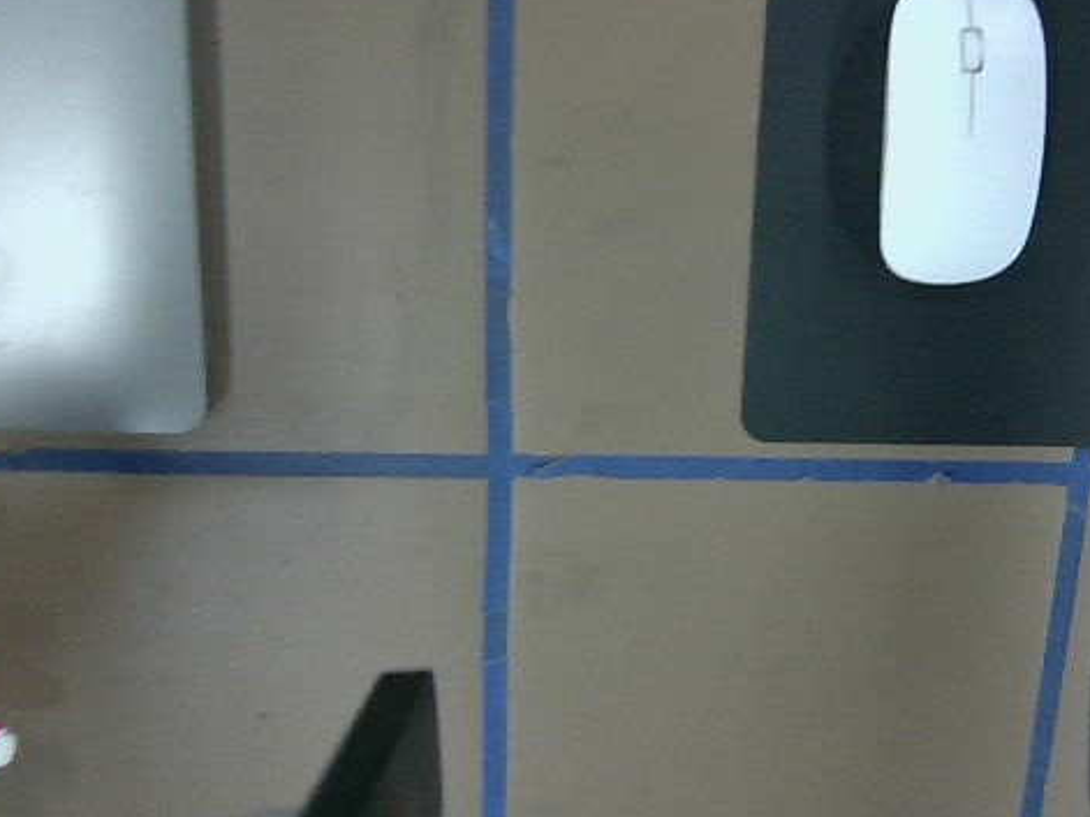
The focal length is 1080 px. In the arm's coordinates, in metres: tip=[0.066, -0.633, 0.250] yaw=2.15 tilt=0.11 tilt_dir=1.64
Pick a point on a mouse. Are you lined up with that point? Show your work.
Mouse: pixel (963, 68)
Spot straight below the gripper: (648, 354)
Offset right in the image ≈ 0.110 m
Offset up in the image ≈ 0.101 m
Image right, in the arm's axes = (cos(yaw), sin(yaw)) = (cos(2.15), sin(2.15)) = (-0.547, 0.837)
Image up, in the arm's axes = (-sin(yaw), cos(yaw)) = (-0.837, -0.547)
Move = offset right · image right + offset up · image up = 0.110 · (-0.547, 0.837) + 0.101 · (-0.837, -0.547) = (-0.145, 0.037) m
New position = tip + move = (0.066, -0.633) + (-0.145, 0.037) = (-0.079, -0.596) m
Distance to move = √((-0.145)² + 0.037²) = 0.150 m
Lined up (within 0.02 m)? 0.150 ≥ 0.02, so no
